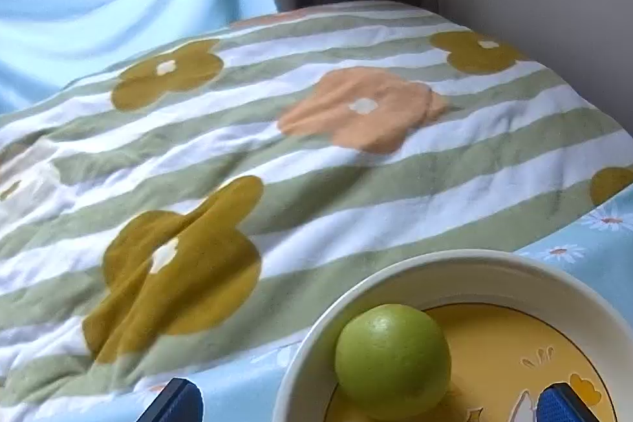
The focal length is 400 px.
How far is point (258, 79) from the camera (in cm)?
69.9
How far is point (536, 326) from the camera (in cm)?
21.8
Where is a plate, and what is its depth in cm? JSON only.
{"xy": [600, 348], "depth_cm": 19.8}
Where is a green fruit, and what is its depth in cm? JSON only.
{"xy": [392, 362], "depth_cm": 15.7}
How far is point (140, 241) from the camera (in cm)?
47.8
